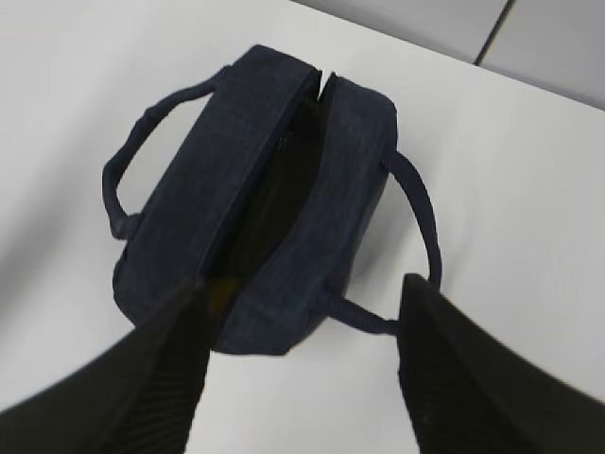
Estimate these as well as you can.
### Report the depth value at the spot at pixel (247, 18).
Looks like 579 millimeters.

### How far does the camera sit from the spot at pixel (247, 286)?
The depth is 304 millimeters.

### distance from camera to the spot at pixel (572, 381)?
The camera is 444 millimeters from the spot at pixel (572, 381).

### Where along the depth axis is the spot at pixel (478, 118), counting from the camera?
It's about 519 millimeters away.

